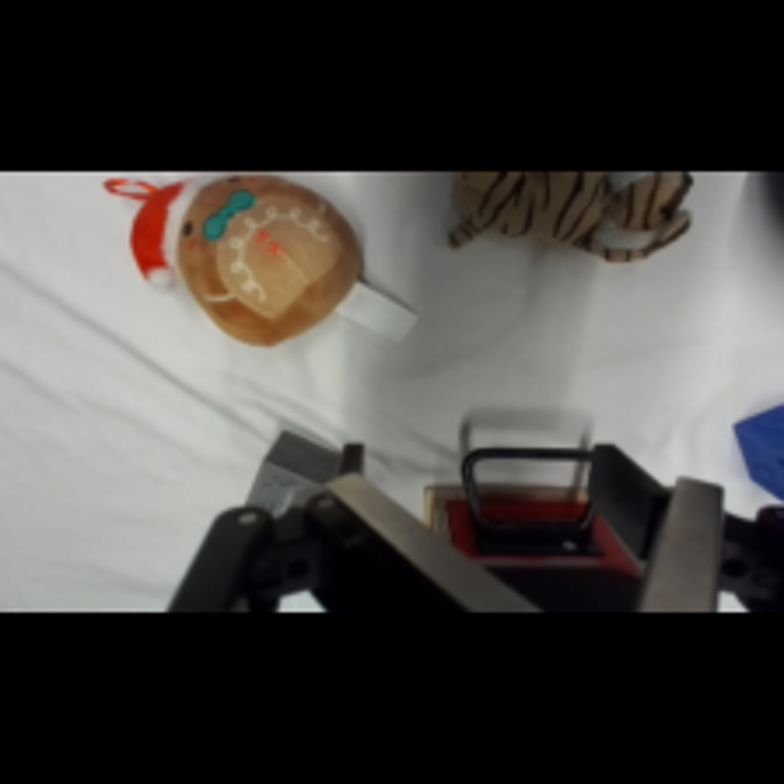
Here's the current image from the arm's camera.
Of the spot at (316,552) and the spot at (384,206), the spot at (316,552) is higher.
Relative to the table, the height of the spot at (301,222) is 6.6 cm.
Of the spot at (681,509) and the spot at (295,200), the spot at (681,509) is higher.
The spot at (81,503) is 0.0 cm above the table.
